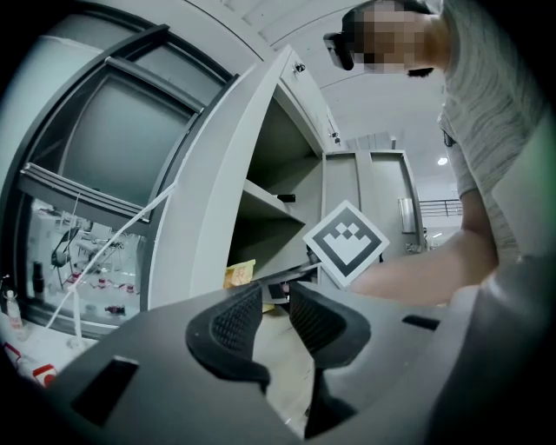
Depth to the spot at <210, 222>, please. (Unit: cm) 10.4 cm
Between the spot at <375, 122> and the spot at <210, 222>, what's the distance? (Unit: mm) 2205 mm
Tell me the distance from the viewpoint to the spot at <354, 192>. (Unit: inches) 12.4 in
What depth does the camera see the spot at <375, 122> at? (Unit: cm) 125.4 cm
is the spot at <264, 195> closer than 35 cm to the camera Yes
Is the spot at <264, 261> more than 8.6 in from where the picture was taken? Yes
